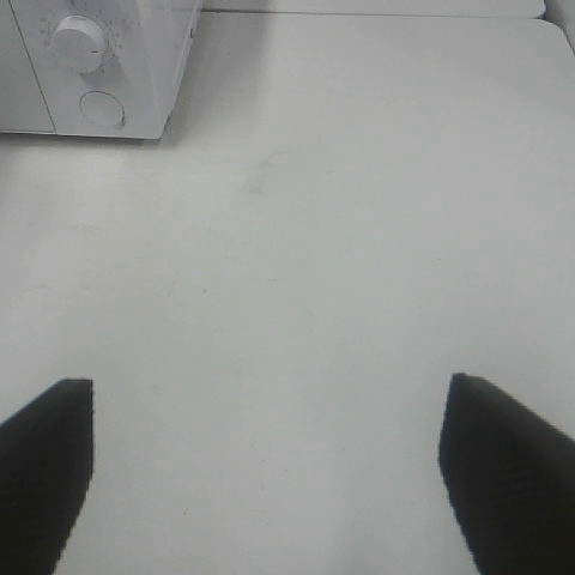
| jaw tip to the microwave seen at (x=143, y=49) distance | 15.7 inches. |
